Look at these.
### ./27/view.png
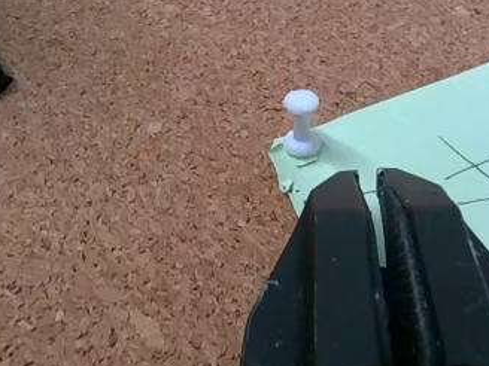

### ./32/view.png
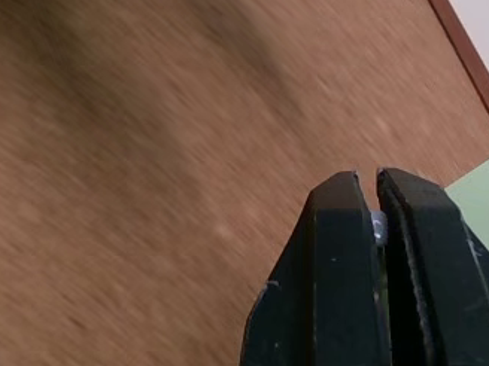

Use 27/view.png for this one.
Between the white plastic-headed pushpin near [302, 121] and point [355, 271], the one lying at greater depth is the white plastic-headed pushpin near [302, 121].
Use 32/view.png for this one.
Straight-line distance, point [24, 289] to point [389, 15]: 0.200 meters.
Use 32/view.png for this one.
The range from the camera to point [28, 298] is 0.119 meters.
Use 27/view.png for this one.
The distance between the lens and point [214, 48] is 0.146 meters.
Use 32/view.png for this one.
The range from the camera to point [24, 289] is 0.119 meters.
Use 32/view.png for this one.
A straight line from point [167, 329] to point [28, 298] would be 0.029 meters long.
